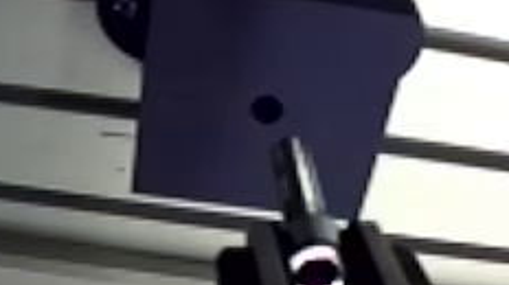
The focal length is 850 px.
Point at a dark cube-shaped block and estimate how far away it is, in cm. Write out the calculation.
Location: (284, 23)
Opposite edges: (147, 47), (395, 80)
Size in the image = √((395 - 147)² + (80 - 47)²) = 250 px
Actual size ≈ 7.2 cm
Distance from the camera = focal length · actual size / size in the image = 850 · 7.2 / 250 = 24.5 cm
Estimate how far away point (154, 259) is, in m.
0.38
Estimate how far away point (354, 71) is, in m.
0.24
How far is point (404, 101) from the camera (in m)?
0.32
